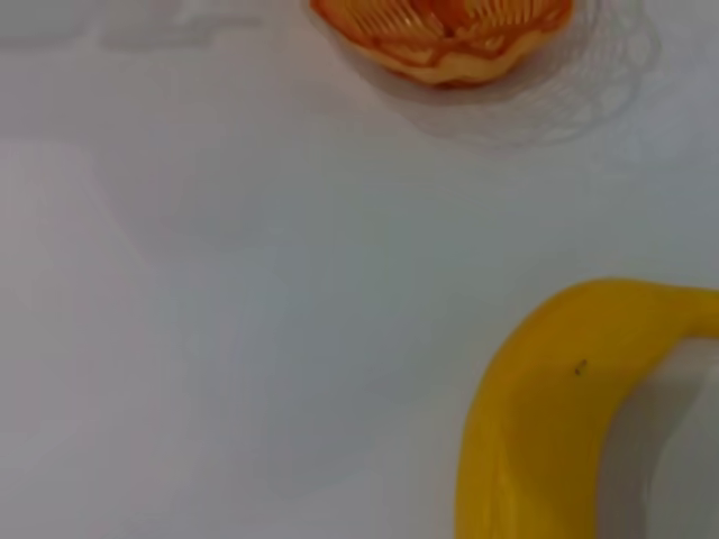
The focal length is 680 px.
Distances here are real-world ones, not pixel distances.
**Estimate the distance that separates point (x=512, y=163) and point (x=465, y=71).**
Approximately 4.0cm.

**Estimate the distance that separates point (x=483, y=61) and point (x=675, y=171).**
Approximately 8.2cm.

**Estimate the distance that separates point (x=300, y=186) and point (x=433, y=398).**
Approximately 10.5cm.

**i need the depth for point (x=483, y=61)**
Approximately 25.6cm.

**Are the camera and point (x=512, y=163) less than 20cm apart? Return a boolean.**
False

